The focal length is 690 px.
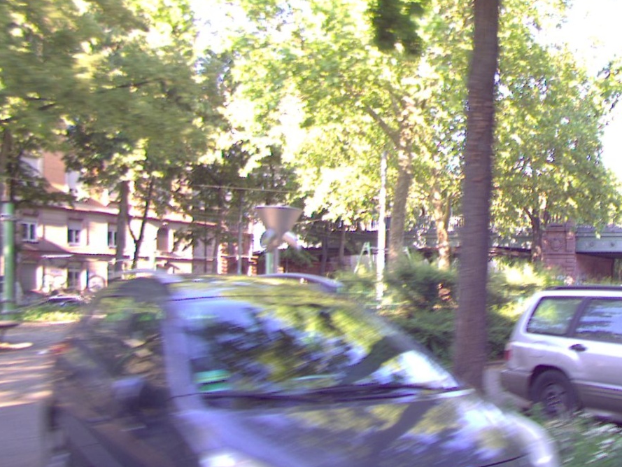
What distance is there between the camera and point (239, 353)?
16.7 feet

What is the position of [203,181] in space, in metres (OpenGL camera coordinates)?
(-6.02, 2.85, -42.99)

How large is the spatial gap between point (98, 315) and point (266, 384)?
1135 mm

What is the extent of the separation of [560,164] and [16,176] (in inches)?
1108

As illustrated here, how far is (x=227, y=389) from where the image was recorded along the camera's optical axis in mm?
4164

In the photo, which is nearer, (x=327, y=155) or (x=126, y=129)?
(x=126, y=129)

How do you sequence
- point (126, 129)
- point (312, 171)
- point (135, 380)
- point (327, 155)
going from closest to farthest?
point (135, 380)
point (126, 129)
point (327, 155)
point (312, 171)

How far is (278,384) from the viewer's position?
457 centimetres

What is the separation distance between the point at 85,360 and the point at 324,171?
3042cm

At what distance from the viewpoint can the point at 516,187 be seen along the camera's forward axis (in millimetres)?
40521

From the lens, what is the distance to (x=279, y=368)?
14.9 feet

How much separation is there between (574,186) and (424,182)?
33.7 feet

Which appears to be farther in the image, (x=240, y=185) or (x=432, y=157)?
(x=240, y=185)

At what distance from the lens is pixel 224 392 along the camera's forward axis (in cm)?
511

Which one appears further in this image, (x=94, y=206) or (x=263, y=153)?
(x=94, y=206)

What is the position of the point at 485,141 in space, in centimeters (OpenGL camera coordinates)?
(153, 79, -601)

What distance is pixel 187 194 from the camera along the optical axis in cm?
4749

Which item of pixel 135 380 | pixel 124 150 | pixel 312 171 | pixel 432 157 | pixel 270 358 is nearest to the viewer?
pixel 135 380

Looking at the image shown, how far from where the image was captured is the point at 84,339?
4.75 meters

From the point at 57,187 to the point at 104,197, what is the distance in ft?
10.8

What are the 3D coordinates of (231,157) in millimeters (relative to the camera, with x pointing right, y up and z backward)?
(-4560, 4312, -44031)

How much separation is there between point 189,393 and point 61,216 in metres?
49.7

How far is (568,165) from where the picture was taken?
2850cm
